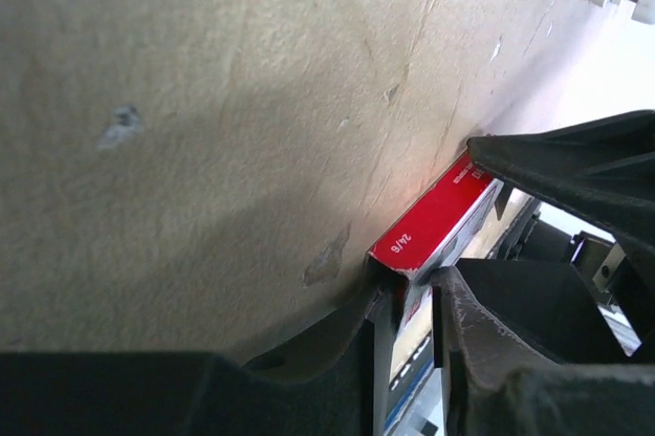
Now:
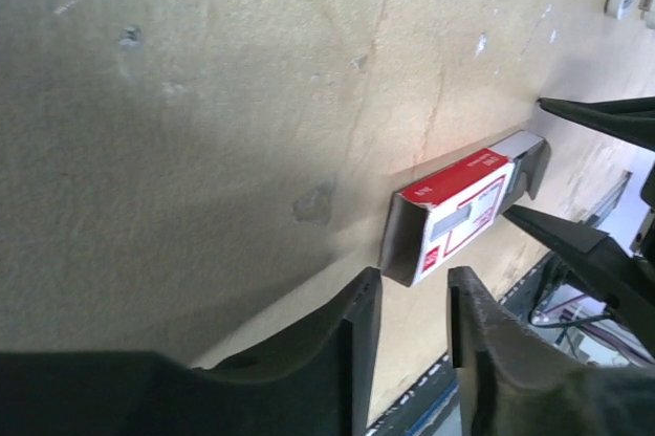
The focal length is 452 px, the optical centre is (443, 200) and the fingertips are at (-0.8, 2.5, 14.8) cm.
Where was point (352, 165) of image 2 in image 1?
[366, 208]
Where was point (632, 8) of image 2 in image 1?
out of view
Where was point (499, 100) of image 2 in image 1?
[498, 103]
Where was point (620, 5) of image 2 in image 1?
out of view
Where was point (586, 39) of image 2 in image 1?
[572, 27]
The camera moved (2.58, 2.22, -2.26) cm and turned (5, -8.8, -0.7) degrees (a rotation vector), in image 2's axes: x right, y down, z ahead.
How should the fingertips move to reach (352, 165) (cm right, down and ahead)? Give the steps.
Match in image 1: (366, 208)
Lens distortion: small
Corrected for the turn = (366, 208) rotated by (-5, 8.8, 0.7) degrees = (436, 247)
Disparity in x = 436 - 352 = 84 px
Pixels from centre = 436 - 443 = -7 px
Depth = (focal length * move right - pixels from centre * move ahead) / disparity = (452 * 2.58 - (-7) * (-2.26)) / 84 = (1166.16 - 15.82) / 84 = 1150.34 / 84 = 13.7 cm
Right of the camera = (x - centre x) * depth / focal length = (352 - 443) * 13.7 / 452 = -2.8 cm
Down from the camera = (y - centre y) * depth / focal length = (165 - 200) * 13.7 / 452 = -1.1 cm
From the fingertips = (right, down, depth) - fingertips = (-2.8, -1.1, 13.7) - (-0.8, 2.5, 14.8) = (-2.0, -3.6, -1.1) cm
Is that point where the fingertips would close? no
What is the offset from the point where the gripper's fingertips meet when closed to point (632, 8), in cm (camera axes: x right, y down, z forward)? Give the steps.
Match in image 1: out of view, so can't triangulate
Depth by eye: about 27.7 cm
Right of the camera: about 11.7 cm
Down from the camera: about -11.9 cm
From the fingertips = (right, down, depth) - fingertips = (11.7, -11.9, 27.7) - (-0.8, 2.5, 14.8) = (12.5, -14.4, 12.9) cm
Is that point where the fingertips would close? no
